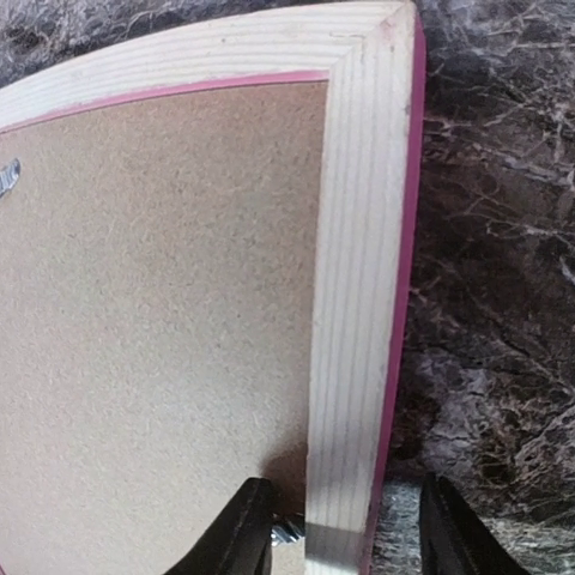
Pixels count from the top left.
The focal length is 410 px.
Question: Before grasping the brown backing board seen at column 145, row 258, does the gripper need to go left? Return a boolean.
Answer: True

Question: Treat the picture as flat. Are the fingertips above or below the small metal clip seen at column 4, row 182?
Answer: In the picture, the fingertips are below the small metal clip seen at column 4, row 182.

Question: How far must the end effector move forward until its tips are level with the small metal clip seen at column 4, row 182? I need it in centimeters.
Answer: That'd be 5.2cm.

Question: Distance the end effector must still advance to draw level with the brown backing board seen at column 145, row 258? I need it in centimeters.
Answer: Still 2.8cm.

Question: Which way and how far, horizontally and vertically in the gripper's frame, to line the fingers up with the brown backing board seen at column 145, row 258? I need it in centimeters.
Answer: It's 5.2cm to the left and 5.3cm up in the gripper's frame.

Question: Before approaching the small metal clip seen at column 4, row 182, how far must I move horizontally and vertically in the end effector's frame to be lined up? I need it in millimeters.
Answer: To line the gripper up with the small metal clip seen at column 4, row 182 in its own frame, it should move 124mm to the left and 75mm up.

